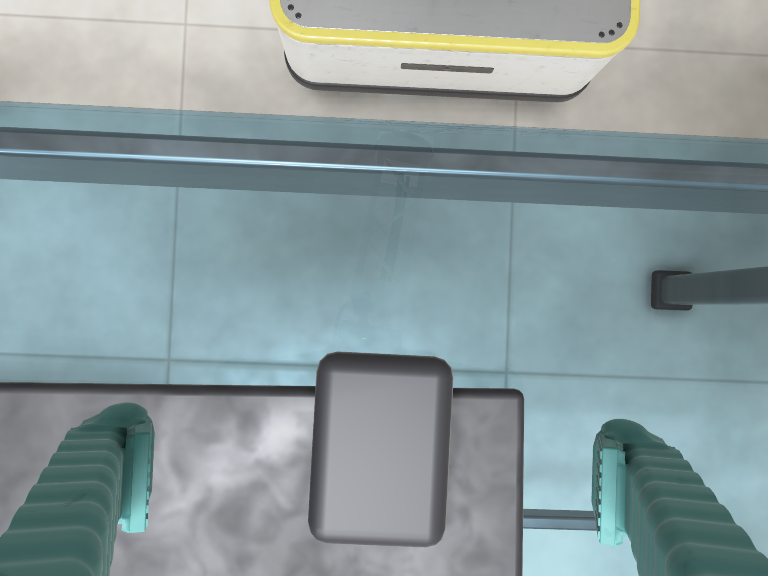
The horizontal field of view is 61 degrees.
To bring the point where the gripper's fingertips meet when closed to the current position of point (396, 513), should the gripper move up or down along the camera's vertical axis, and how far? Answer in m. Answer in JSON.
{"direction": "down", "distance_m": 0.048}

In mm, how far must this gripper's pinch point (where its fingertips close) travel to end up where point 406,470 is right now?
81

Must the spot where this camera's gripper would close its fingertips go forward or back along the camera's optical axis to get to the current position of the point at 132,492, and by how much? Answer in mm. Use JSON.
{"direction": "back", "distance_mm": 46}

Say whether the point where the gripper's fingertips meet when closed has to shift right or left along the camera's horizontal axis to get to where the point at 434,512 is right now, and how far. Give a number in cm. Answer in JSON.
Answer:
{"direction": "right", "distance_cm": 3.3}

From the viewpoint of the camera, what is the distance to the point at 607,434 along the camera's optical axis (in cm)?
27.5

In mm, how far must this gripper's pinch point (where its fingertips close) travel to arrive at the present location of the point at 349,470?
80

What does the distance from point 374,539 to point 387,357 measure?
10.2 centimetres

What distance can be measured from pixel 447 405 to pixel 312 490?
91mm

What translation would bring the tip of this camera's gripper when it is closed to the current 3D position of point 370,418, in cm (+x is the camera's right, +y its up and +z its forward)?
(-0.4, 0.5, 7.6)

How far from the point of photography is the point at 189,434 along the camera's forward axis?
389 millimetres

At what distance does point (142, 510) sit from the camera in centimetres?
24.8

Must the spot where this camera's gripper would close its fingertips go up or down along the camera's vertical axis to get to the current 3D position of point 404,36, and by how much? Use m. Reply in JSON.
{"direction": "up", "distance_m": 0.424}

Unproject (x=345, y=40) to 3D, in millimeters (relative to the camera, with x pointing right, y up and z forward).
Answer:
(-53, 340, 899)

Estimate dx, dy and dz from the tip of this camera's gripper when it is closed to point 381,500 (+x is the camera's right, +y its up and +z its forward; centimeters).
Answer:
(0.3, -4.1, 7.5)

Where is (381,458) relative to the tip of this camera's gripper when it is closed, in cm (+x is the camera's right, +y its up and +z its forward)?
(0.3, -1.7, 7.6)

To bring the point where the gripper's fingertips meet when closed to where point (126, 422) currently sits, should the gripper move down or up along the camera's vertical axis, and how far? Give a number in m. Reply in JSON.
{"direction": "up", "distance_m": 0.024}

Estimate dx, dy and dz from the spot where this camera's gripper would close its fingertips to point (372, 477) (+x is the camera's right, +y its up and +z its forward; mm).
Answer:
(-2, -28, 75)

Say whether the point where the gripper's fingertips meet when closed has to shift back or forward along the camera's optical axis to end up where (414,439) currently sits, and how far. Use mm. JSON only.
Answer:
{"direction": "forward", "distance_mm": 77}

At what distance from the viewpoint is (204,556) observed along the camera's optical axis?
387 millimetres

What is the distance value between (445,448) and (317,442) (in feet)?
0.239
